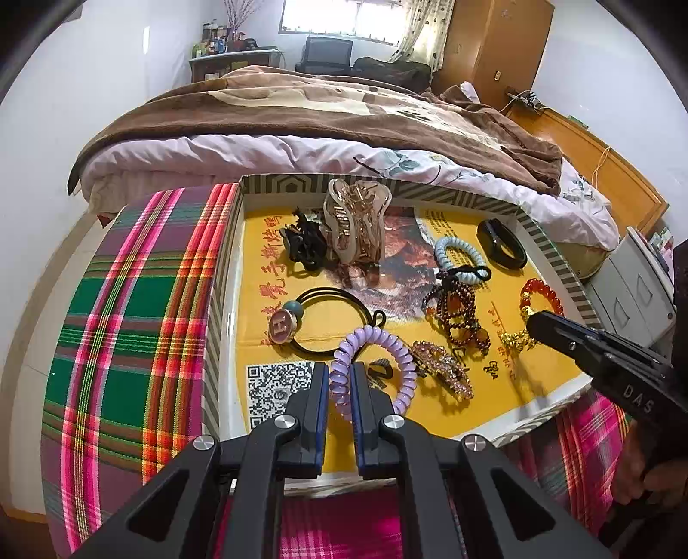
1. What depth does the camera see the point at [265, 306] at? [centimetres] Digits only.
16.5
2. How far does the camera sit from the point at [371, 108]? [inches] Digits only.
29.1
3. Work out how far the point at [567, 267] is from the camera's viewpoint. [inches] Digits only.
8.2
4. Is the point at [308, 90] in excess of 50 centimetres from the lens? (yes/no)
Yes
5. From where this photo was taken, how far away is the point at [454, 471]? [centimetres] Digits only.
6.4
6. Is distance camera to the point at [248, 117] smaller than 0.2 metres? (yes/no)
No
